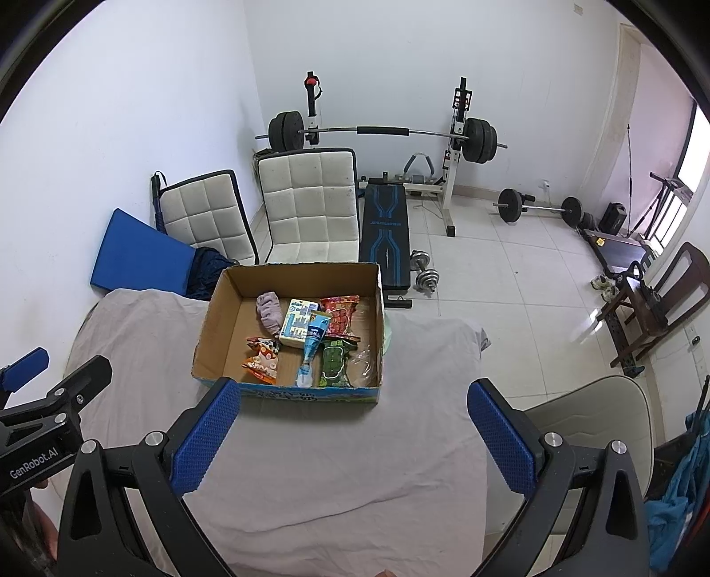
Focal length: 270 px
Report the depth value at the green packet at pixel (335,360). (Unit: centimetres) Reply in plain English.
The green packet at pixel (335,360) is at a depth of 47.5 centimetres.
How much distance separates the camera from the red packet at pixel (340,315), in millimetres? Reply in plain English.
In camera coordinates, the red packet at pixel (340,315) has a depth of 548 millimetres.
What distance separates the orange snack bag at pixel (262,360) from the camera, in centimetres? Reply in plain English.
The range from the camera to the orange snack bag at pixel (262,360) is 48.3 centimetres.
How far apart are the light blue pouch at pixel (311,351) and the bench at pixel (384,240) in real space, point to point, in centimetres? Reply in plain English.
Going straight from the light blue pouch at pixel (311,351) to the bench at pixel (384,240) covers 120.8 centimetres.
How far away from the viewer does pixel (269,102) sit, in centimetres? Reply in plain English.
From the lens, pixel (269,102) is about 156.7 centimetres away.
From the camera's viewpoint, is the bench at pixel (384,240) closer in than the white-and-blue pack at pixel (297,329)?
no
